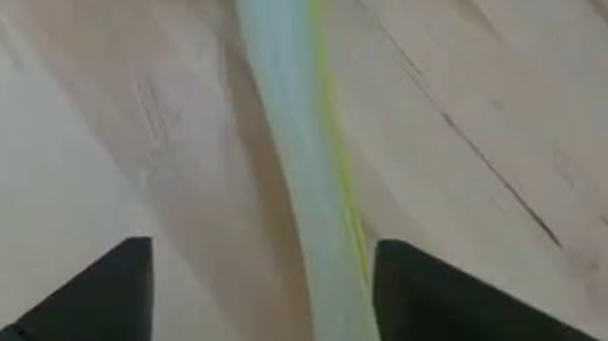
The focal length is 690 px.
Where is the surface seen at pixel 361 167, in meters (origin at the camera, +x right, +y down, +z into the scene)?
(0.012, -0.001, 0.155)

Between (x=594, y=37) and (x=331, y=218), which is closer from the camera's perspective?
(x=331, y=218)

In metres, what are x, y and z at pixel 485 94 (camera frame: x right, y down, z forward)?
(0.040, -0.017, 0.165)

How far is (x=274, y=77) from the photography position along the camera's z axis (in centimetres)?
14.1

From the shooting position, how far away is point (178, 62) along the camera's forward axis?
149mm

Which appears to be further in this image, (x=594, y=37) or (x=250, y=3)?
(x=594, y=37)

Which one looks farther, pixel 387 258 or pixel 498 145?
pixel 498 145

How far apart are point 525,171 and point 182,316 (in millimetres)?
83

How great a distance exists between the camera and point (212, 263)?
143 mm

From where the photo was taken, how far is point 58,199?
138 millimetres

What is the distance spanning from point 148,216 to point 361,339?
4.9cm

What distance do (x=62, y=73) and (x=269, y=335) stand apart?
0.231 ft

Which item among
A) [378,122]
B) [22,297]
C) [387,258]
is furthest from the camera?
[378,122]

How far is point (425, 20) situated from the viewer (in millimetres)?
165

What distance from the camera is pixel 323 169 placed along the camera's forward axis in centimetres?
14.3

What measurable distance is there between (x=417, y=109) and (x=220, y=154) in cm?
4.6

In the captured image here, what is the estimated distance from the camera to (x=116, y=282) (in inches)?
3.35

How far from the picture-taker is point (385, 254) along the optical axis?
0.11m

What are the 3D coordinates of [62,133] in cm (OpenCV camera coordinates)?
(-5.1, -0.8, 14.1)

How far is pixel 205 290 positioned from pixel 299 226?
2.3cm

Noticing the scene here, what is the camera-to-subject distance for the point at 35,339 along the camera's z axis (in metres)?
0.07

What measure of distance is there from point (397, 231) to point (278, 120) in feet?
0.12

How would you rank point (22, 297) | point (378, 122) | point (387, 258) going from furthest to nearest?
point (378, 122) > point (22, 297) > point (387, 258)
